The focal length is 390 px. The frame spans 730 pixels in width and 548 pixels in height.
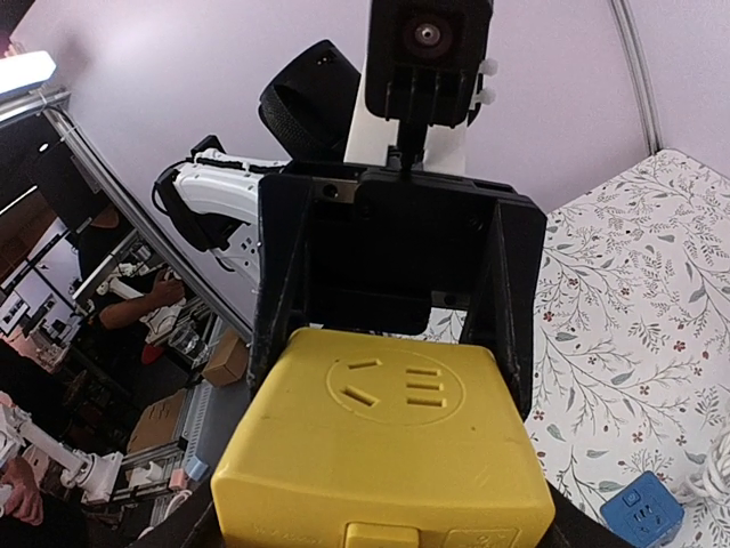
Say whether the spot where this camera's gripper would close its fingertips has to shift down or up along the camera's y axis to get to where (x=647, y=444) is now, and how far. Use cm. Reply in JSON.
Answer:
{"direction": "down", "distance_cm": 14.1}

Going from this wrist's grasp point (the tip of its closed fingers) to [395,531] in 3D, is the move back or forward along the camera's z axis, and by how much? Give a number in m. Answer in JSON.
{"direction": "back", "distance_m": 0.041}

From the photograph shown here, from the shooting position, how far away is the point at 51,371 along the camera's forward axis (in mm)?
2335

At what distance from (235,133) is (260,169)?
0.367 metres

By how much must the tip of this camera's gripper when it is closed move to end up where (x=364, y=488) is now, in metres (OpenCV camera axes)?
(-0.002, -0.019, -0.038)

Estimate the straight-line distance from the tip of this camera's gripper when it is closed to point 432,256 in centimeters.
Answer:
8.4

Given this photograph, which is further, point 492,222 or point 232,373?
point 232,373

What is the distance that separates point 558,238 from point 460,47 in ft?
2.084

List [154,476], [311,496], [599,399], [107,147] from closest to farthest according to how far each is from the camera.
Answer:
[311,496] → [599,399] → [107,147] → [154,476]

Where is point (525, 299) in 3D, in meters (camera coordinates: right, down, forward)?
(0.047, 0.008, 0.108)

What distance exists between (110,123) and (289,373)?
76.1cm

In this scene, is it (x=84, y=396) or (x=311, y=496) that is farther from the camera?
(x=84, y=396)

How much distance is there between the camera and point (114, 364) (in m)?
3.254

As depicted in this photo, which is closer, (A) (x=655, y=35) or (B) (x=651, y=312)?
(B) (x=651, y=312)

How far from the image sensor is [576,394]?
1.412ft

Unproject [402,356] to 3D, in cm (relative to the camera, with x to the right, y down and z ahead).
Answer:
(0.9, 2.1, 9.4)

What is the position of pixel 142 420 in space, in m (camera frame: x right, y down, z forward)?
(-0.992, 0.656, 1.438)

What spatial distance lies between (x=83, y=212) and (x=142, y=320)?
65.0 cm

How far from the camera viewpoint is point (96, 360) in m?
3.093

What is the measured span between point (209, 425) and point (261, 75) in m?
0.729

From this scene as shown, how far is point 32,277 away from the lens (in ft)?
9.318

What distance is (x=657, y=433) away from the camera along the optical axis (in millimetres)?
330

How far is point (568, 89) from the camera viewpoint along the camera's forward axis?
0.622m

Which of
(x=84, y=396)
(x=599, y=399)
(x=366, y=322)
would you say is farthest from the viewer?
(x=84, y=396)

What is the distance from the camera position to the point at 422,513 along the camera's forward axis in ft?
0.172

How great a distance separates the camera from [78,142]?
59.0 centimetres

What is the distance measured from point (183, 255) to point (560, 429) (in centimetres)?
75.1
